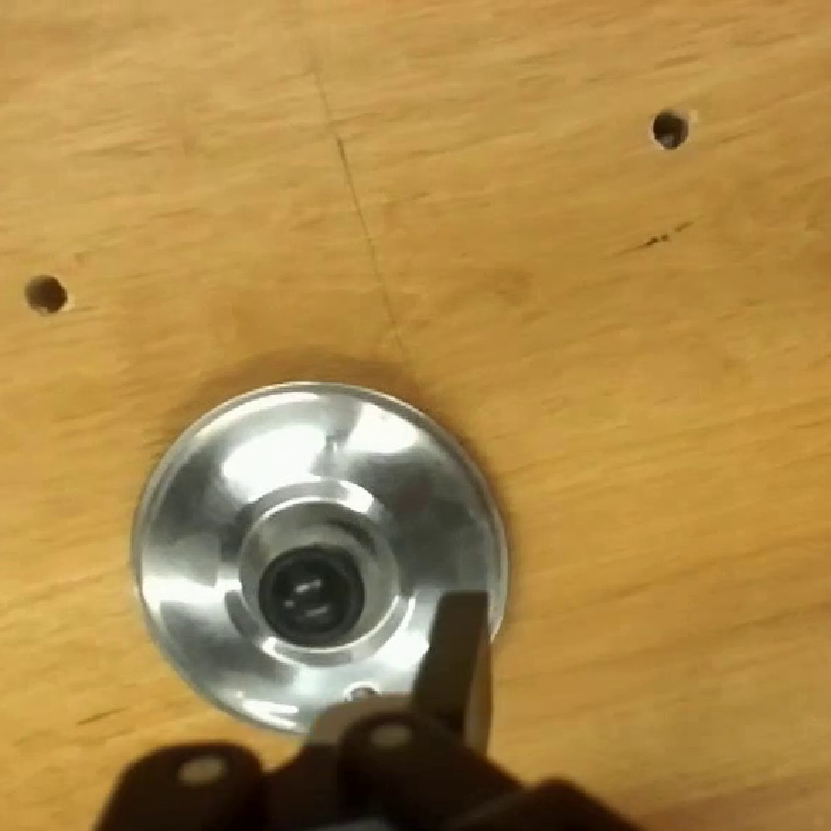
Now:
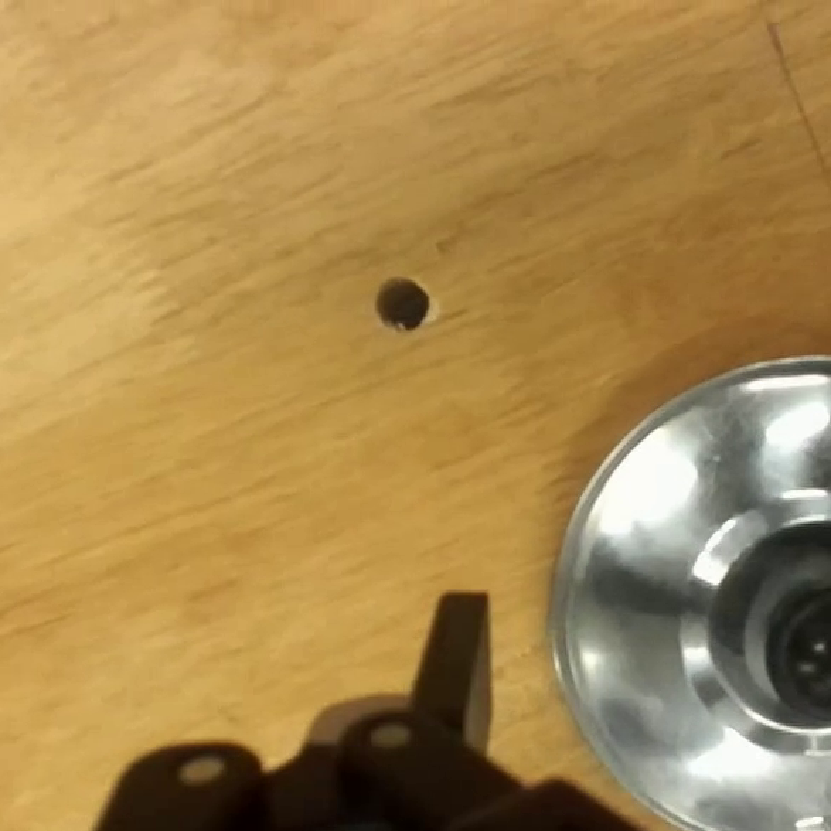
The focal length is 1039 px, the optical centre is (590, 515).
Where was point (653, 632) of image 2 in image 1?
[202, 564]
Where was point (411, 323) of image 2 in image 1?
[51, 309]
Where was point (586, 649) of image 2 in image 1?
[154, 571]
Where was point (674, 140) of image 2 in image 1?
[261, 210]
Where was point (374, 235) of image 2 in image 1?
[27, 241]
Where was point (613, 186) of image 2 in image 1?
[213, 235]
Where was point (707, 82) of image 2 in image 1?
[289, 172]
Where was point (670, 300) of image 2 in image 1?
[249, 324]
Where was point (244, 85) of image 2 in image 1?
out of view
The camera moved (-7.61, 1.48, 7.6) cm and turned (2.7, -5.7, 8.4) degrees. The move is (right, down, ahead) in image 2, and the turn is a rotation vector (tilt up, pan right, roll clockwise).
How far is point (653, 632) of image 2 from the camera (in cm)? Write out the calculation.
In image 1: (202, 564)
Lens distortion: small
Corrected for the turn = (202, 564) rotated by (-2.7, 5.7, -8.4) degrees = (329, 658)
Shift in x = 329 − 653 = -324 px
Pixels from centre = 329 − 590 = -261 px
Depth = (focal length × move right − pixels from centre × move ahead) ÷ shift = (1039 × (-7.61) − (-261) × 7.6) ÷ (-324) = (-7906.79 − (-1983.6)) ÷ (-324) = -5923.19 ÷ (-324) = 18.3 cm
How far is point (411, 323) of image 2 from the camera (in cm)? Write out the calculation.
In image 1: (51, 309)
Lens distortion: small
Corrected for the turn = (51, 309) rotated by (-2.7, 5.7, -8.4) degrees = (160, 437)
Shift in x = 160 − 411 = -251 px
Pixels from centre = 160 − 590 = -430 px
Depth = (focal length × move right − pixels from centre × move ahead) ÷ shift = (1039 × (-7.61) − (-430) × 7.6) ÷ (-251) = (-7906.79 − (-3268)) ÷ (-251) = -4638.79 ÷ (-251) = 18.5 cm
